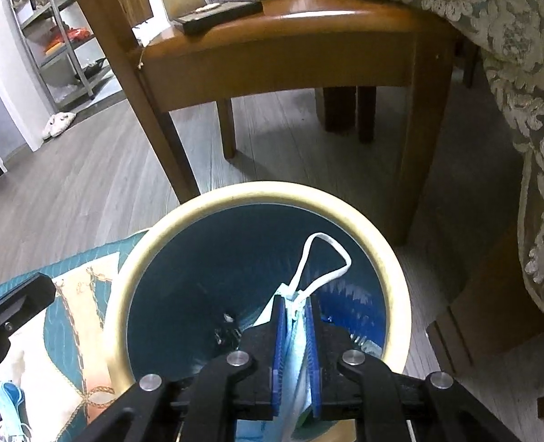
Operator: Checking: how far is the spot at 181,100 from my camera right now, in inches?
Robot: 11.6 inches
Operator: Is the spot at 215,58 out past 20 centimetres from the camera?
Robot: Yes
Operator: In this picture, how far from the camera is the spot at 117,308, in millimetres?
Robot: 220 millimetres
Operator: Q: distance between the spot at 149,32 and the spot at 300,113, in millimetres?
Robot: 778 millimetres
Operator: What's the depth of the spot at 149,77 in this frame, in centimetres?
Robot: 26.6 centimetres
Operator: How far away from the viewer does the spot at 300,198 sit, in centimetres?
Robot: 26.4 centimetres
